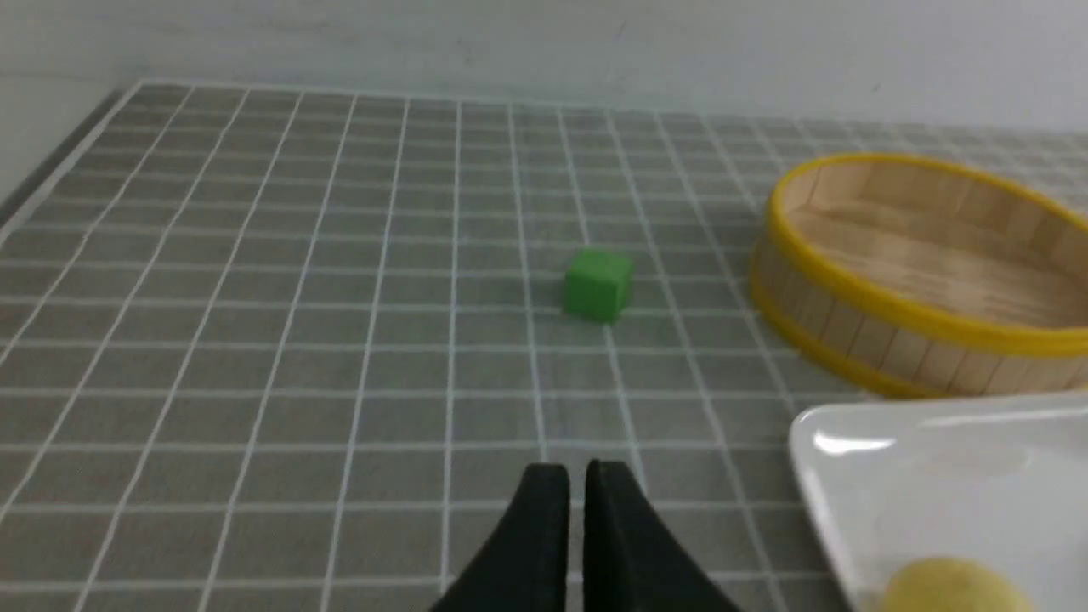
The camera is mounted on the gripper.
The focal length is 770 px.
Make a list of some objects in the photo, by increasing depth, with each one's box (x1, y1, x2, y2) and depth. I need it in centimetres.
- white tray: [790, 393, 1088, 612], 38.9 cm
- green cube: [564, 249, 633, 323], 46.5 cm
- yellow round basket: [750, 155, 1088, 397], 50.8 cm

